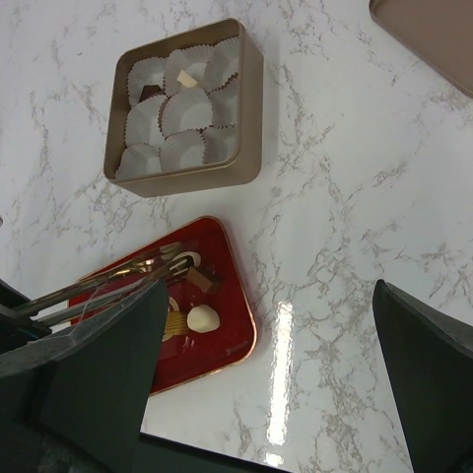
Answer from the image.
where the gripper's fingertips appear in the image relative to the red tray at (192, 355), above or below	above
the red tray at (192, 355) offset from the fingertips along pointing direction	9.7 cm
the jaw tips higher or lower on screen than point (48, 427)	higher
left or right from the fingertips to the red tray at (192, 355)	left
